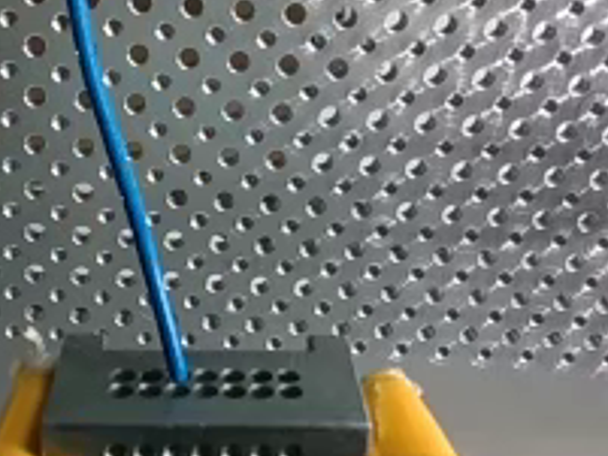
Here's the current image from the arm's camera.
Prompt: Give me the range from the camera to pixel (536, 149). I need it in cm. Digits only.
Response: 40.4

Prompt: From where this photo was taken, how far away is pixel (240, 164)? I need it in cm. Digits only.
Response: 38.3

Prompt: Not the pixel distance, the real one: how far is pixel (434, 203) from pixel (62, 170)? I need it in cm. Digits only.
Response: 16.1

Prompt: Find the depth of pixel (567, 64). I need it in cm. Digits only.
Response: 38.7

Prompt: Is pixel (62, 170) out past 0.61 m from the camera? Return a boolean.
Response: false

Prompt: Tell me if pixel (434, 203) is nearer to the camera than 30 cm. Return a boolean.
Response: false

